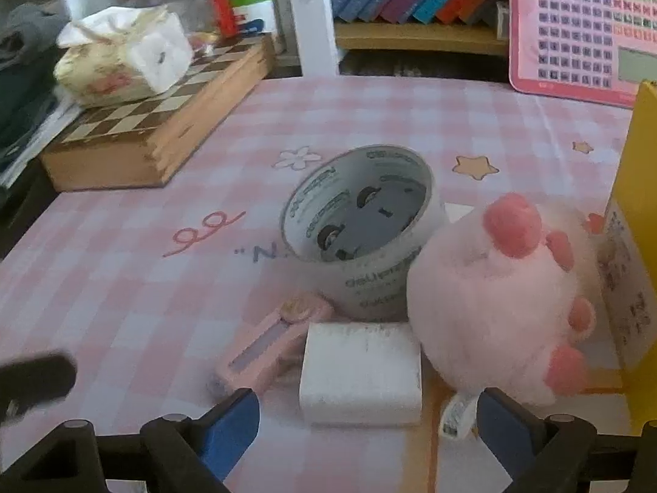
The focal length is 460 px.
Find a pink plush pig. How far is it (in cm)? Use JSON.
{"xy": [500, 312], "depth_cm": 16.0}
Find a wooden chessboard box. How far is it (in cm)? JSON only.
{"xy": [135, 145], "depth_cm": 32.4}
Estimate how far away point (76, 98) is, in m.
0.37
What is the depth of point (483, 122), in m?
0.38
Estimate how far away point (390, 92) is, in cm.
44.0
